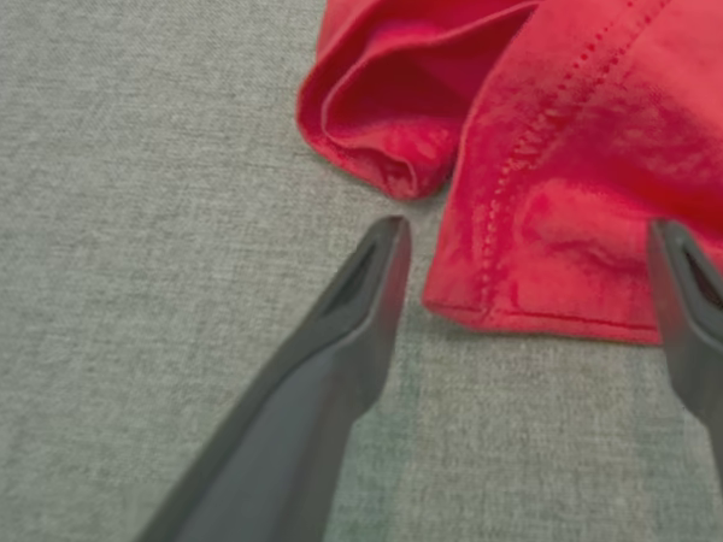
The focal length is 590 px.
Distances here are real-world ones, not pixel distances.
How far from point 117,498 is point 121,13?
0.429 ft

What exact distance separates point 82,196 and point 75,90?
0.116 ft

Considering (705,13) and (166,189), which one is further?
(166,189)

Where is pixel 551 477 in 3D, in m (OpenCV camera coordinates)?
(0.035, 0.038, 0.106)

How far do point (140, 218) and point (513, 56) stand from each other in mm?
89

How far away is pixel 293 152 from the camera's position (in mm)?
145

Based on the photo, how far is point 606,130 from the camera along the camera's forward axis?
0.104 m

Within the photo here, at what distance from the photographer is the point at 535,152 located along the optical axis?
10.8 cm

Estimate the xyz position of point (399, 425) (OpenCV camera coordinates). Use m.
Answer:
(0.008, 0.029, 0.114)

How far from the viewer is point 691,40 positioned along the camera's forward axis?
10.4 cm

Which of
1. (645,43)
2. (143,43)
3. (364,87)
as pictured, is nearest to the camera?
(645,43)

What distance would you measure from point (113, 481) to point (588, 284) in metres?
0.094

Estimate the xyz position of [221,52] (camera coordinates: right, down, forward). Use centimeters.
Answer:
(-3.7, -6.0, 16.6)

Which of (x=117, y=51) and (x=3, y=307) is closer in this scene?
(x=3, y=307)

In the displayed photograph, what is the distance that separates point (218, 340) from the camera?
0.415ft

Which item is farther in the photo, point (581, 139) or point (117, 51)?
point (117, 51)

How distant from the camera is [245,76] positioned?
0.160m

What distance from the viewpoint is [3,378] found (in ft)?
0.426

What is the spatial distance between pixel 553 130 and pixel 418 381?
0.055 meters

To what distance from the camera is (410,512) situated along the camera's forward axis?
10.8 cm

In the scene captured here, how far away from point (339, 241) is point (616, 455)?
0.072 metres

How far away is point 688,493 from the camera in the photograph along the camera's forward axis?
10.1 cm

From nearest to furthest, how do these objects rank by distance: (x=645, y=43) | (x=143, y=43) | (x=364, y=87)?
(x=645, y=43)
(x=364, y=87)
(x=143, y=43)
